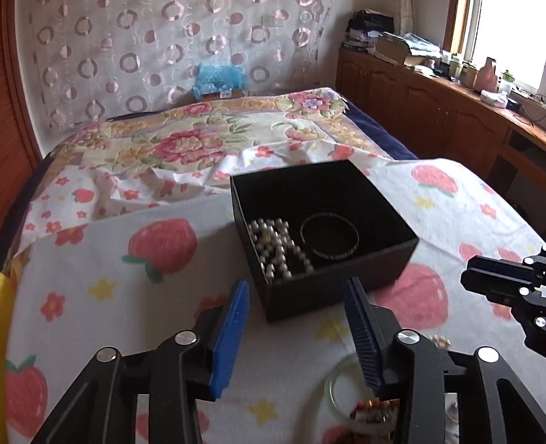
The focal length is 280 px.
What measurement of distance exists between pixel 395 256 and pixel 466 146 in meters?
1.366

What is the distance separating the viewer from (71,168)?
32.23 inches

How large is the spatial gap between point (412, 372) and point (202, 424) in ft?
0.534

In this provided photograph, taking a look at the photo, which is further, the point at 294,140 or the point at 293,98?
the point at 293,98

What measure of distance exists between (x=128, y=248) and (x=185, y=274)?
0.079m

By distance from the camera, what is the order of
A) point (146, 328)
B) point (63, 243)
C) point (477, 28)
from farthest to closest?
point (477, 28), point (63, 243), point (146, 328)

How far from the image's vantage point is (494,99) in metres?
0.929

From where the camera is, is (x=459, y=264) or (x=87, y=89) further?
(x=87, y=89)

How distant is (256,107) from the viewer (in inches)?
49.24

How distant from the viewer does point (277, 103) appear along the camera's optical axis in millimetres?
1289

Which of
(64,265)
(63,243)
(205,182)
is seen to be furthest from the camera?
(205,182)

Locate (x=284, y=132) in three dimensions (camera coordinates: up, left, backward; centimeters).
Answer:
(36.3, -4.2, -108.7)

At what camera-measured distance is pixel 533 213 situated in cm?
109.0

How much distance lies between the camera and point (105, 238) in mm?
275

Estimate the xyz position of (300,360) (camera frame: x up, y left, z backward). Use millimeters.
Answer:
(-103, -19, -187)

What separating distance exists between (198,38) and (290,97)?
3.029 ft

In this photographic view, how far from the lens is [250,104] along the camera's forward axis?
1.260m

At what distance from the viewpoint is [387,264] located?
0.204 m

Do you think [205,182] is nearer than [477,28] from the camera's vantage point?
Yes

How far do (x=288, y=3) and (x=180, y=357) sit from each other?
7.170ft

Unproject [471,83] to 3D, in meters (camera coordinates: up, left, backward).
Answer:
(0.845, -1.186, -1.199)

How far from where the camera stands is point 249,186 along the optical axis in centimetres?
26.5

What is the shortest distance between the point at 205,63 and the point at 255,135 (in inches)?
44.20
